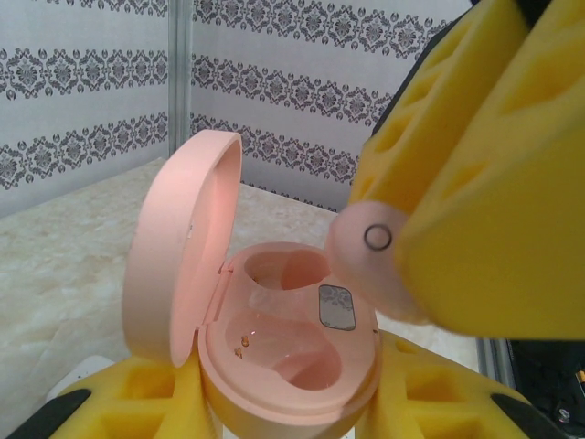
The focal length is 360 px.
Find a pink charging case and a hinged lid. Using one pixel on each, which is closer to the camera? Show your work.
Pink charging case: at (283, 338), depth ≈ 7.8 cm
Hinged lid: at (178, 246), depth ≈ 5.2 cm
Comparison: 5.2 < 7.8
Answer: hinged lid
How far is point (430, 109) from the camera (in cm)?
6.6
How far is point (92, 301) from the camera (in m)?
0.43
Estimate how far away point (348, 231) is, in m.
0.06
